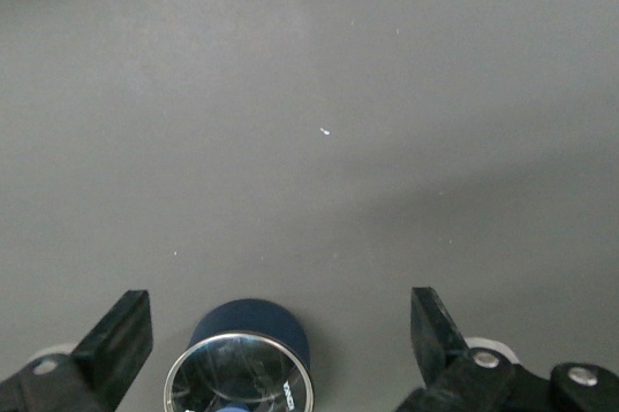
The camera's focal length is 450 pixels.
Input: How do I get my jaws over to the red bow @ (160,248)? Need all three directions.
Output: There isn't a red bow in this view.
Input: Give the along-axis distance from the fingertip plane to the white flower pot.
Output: I don't see a white flower pot.
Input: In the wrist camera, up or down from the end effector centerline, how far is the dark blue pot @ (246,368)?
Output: Down: 0.23 m
